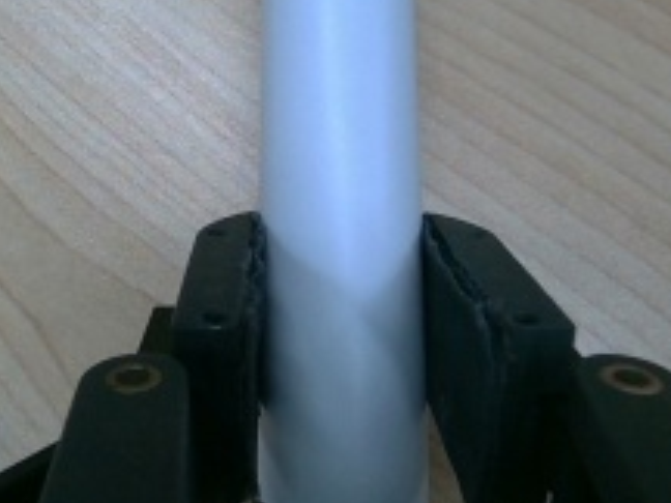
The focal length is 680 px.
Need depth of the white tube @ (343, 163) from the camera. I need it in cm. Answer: 9 cm.
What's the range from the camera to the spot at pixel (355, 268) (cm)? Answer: 9 cm.
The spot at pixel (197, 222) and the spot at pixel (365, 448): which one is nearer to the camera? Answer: The spot at pixel (365, 448).
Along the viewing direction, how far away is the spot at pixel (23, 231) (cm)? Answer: 12 cm.
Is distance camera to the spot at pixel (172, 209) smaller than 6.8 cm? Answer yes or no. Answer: No.
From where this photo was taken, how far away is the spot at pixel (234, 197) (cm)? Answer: 12 cm.
